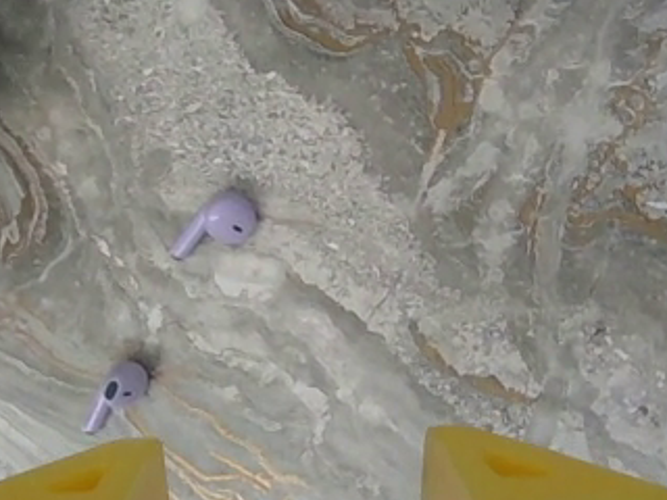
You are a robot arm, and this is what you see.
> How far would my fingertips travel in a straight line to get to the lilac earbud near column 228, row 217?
16.2 centimeters
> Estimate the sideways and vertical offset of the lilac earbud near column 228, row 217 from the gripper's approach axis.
left by 1.9 centimeters, then down by 5.5 centimeters
